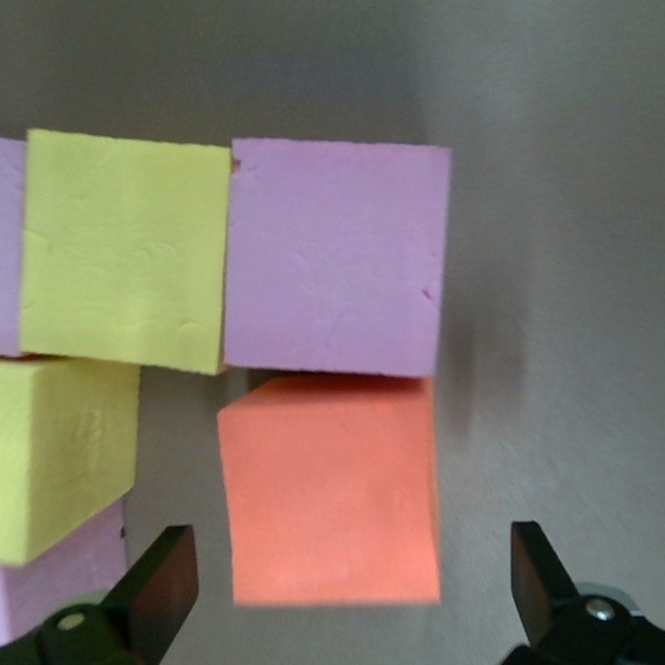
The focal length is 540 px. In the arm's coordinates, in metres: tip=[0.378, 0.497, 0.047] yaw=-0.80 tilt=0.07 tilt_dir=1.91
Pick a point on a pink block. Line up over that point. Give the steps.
Pink block: at (3, 601)
Spot straight below the gripper: (354, 529)
Offset right in the picture ≈ -0.104 m
Offset up in the picture ≈ -0.018 m
Picture right, in the arm's axes = (cos(yaw), sin(yaw)) = (cos(-0.80), sin(-0.80)) = (0.697, -0.717)
Picture up, in the arm's axes = (-sin(yaw), cos(yaw)) = (0.717, 0.697)
Move = offset right × picture right + offset up × picture up = -0.104 × (0.697, -0.717) + (-0.018) × (0.717, 0.697) = (-0.085, 0.062) m
Target = tip + move = (0.378, 0.497) + (-0.085, 0.062) = (0.293, 0.559) m
Distance to move = √((-0.085)² + 0.062²) = 0.105 m
Lined up before moving (within 0.02 m)? 0.105 ≥ 0.02, so no
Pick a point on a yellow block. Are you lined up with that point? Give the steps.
Yellow block: at (40, 432)
Spot straight below the gripper: (354, 529)
Offset right in the picture ≈ -0.093 m
Offset up in the picture ≈ 0.032 m
Picture right, in the arm's axes = (cos(yaw), sin(yaw)) = (cos(-0.80), sin(-0.80)) = (0.697, -0.717)
Picture up, in the arm's axes = (-sin(yaw), cos(yaw)) = (0.717, 0.697)
Move = offset right × picture right + offset up × picture up = -0.093 × (0.697, -0.717) + 0.032 × (0.717, 0.697) = (-0.042, 0.089) m
Target = tip + move = (0.378, 0.497) + (-0.042, 0.089) = (0.336, 0.586) m
Distance to move = √((-0.042)² + 0.089²) = 0.098 m
Lined up (within 0.02 m)? 0.098 ≥ 0.02, so no
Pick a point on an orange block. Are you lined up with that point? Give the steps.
Orange block: at (329, 456)
Spot straight below the gripper: (354, 529)
Offset right in the picture ≈ -0.005 m
Offset up in the picture ≈ 0.028 m
Picture right, in the arm's axes = (cos(yaw), sin(yaw)) = (cos(-0.80), sin(-0.80)) = (0.697, -0.717)
Picture up, in the arm's axes = (-sin(yaw), cos(yaw)) = (0.717, 0.697)
Move = offset right × picture right + offset up × picture up = -0.005 × (0.697, -0.717) + 0.028 × (0.717, 0.697) = (0.017, 0.023) m
Target = tip + move = (0.378, 0.497) + (0.017, 0.023) = (0.395, 0.520) m
Distance to move = √(0.017² + 0.023²) = 0.029 m
Lined up (within 0.02 m)? 0.029 ≥ 0.02, so no
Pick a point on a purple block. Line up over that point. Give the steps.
Purple block: at (335, 245)
Spot straight below the gripper: (354, 529)
Offset right in the picture ≈ -0.002 m
Offset up in the picture ≈ 0.086 m
Picture right, in the arm's axes = (cos(yaw), sin(yaw)) = (cos(-0.80), sin(-0.80)) = (0.697, -0.717)
Picture up, in the arm's axes = (-sin(yaw), cos(yaw)) = (0.717, 0.697)
Move = offset right × picture right + offset up × picture up = -0.002 × (0.697, -0.717) + 0.086 × (0.717, 0.697) = (0.060, 0.061) m
Target = tip + move = (0.378, 0.497) + (0.060, 0.061) = (0.438, 0.558) m
Distance to move = √(0.060² + 0.061²) = 0.086 m
Lined up before moving (within 0.02 m)? 0.086 ≥ 0.02, so no
